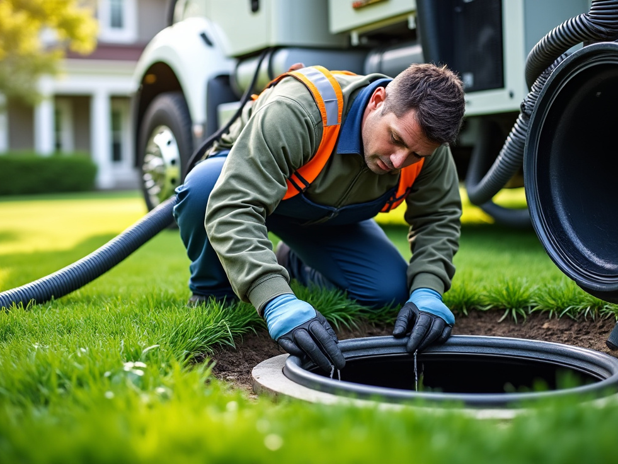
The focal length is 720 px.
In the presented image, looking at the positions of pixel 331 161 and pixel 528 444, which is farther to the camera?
pixel 331 161

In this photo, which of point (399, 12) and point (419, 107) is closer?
point (419, 107)

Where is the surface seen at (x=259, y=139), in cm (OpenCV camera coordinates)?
(-17, -31, 242)

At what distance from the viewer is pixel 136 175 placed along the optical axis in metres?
21.3

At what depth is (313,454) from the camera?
1.19 meters

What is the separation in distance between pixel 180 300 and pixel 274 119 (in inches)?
38.9

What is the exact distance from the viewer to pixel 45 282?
302 cm

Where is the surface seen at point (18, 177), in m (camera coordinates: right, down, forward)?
(-7.22, -1.35, 17.85)

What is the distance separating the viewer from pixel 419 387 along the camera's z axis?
2407mm

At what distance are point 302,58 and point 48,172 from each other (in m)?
15.1

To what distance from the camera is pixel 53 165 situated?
1849cm

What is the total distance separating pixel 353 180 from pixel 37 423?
1.58 metres

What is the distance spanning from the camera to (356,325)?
9.64ft

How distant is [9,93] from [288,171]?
16812mm

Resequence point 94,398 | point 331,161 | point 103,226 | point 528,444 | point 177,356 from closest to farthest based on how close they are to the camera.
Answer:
1. point 528,444
2. point 94,398
3. point 177,356
4. point 331,161
5. point 103,226

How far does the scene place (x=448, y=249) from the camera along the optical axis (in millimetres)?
2922

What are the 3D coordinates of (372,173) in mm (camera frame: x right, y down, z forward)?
(242, -221, 2722)

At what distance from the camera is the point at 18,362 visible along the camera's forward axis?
1.98m

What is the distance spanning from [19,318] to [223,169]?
956mm

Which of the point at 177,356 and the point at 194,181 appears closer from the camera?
the point at 177,356

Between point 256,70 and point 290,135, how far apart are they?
66.8 inches

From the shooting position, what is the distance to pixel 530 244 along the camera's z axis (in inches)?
196

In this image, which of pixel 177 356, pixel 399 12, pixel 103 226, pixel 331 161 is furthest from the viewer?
pixel 103 226
